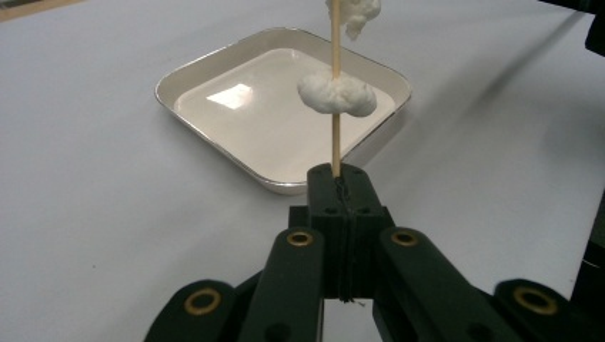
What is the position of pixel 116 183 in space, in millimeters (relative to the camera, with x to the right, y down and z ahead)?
(-111, 8, 185)

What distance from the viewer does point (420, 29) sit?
34.0 centimetres

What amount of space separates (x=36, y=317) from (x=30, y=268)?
26mm

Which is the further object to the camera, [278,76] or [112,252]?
[278,76]

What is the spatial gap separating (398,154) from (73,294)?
0.647 feet

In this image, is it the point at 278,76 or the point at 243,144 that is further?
the point at 278,76

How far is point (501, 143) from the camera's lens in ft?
0.728

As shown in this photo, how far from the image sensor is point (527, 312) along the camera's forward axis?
53 millimetres

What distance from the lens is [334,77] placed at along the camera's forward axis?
105 mm

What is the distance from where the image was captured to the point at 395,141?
0.219 metres

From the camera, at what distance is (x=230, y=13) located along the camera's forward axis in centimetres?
34.5

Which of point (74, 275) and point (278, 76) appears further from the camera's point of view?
point (278, 76)

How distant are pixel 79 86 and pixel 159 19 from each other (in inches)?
5.10

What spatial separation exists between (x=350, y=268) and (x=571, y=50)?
1.276 ft

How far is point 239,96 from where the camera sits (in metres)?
0.242

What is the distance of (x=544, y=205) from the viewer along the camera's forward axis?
0.610 feet

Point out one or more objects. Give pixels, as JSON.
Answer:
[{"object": "thin wooden stick", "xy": [336, 143]}]

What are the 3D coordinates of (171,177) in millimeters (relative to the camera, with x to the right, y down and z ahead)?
(-79, 4, 189)
